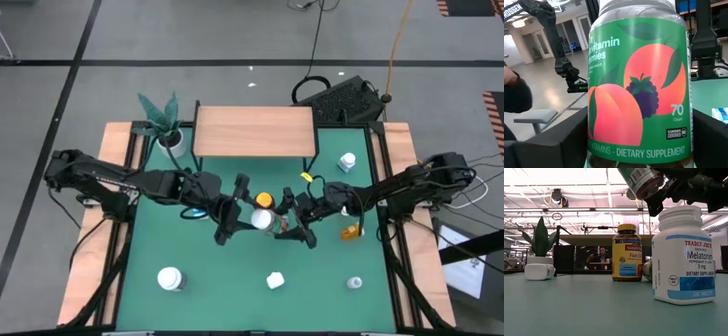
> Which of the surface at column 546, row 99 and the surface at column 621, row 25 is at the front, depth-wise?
The surface at column 621, row 25.
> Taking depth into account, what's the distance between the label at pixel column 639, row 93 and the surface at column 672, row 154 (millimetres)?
Estimated: 31 mm.
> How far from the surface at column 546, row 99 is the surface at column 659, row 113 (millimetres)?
Close to 3324 mm.
